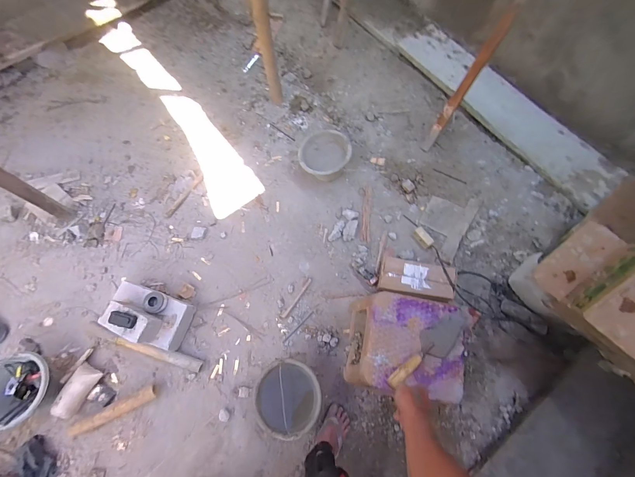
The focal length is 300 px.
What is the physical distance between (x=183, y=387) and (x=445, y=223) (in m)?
1.363

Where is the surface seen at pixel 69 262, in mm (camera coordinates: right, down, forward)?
(-1160, 113, 1403)

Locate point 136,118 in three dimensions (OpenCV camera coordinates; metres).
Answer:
(-1.012, -0.671, 1.678)

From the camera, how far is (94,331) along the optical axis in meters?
1.310

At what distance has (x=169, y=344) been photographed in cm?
121.9

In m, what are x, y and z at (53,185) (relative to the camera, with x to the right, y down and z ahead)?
(-1.324, -0.264, 1.507)

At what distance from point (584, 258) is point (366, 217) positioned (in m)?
0.815

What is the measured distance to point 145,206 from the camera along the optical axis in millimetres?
1506

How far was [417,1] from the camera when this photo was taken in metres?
1.751

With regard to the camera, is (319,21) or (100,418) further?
(319,21)

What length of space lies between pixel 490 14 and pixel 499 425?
6.045ft

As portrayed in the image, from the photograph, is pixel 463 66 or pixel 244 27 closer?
pixel 463 66

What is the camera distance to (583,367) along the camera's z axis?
1.000 m

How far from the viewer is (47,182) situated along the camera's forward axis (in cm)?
151.6

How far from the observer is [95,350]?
125.9 cm

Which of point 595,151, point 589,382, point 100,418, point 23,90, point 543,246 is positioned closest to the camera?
point 589,382

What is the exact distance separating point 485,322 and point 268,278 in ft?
3.107

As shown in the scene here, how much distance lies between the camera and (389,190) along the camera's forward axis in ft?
5.070

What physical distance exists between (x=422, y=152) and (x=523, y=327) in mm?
924

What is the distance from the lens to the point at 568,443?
0.973m

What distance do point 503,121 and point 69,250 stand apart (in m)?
2.275

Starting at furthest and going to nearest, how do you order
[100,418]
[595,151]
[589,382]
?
1. [595,151]
2. [100,418]
3. [589,382]

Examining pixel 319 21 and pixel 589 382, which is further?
pixel 319 21
